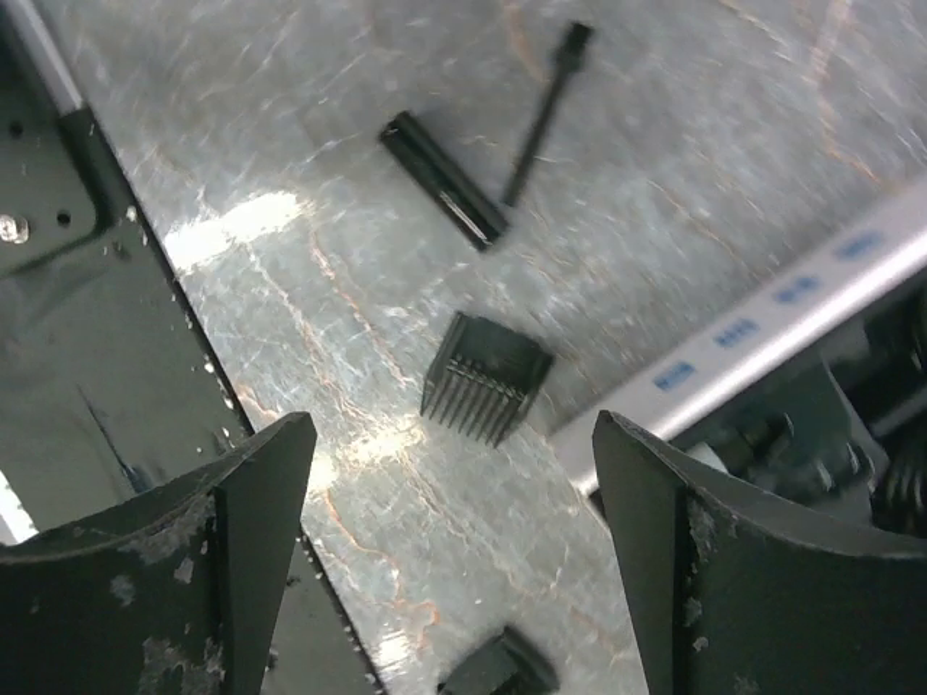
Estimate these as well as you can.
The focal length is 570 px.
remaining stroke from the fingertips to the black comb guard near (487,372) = 7 centimeters
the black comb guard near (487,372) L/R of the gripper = right
